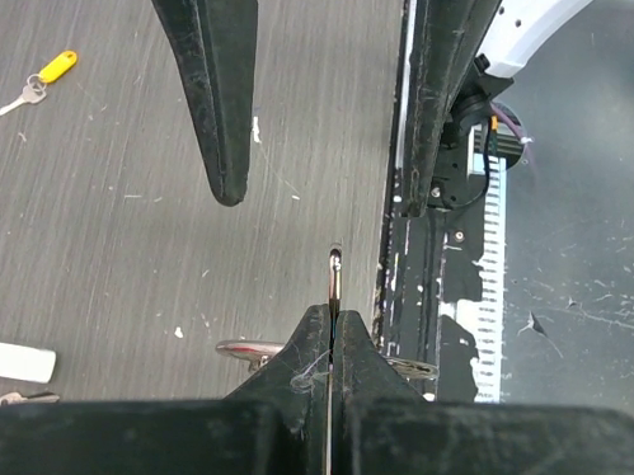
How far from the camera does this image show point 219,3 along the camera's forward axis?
0.12 meters

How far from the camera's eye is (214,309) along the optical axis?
502 mm

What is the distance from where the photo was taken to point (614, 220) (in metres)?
0.56

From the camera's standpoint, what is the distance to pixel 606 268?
0.54 m

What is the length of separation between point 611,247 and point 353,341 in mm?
543

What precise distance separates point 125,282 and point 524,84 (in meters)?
0.51

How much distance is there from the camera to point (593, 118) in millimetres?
594

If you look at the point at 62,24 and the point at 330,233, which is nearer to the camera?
the point at 330,233

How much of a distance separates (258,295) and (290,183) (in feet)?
0.42

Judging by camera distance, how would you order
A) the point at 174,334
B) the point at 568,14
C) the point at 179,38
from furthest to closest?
the point at 174,334 > the point at 568,14 > the point at 179,38

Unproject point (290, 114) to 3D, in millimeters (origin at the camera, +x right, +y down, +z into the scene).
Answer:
(-30, -138, 570)

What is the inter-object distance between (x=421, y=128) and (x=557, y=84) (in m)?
0.58

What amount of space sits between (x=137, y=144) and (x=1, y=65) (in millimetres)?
179

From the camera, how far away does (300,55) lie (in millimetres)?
594

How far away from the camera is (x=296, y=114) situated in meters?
0.57

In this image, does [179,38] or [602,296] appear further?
[602,296]

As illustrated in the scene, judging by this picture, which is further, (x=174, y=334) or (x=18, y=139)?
(x=18, y=139)

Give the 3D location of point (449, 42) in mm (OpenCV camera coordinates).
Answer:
(28, -41, 106)

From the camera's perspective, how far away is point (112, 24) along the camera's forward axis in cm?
59.0

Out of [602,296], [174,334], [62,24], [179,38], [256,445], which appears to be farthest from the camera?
[62,24]

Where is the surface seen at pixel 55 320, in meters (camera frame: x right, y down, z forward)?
(-0.255, 0.081, 0.489)

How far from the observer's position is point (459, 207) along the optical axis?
0.55m

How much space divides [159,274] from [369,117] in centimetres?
28.9
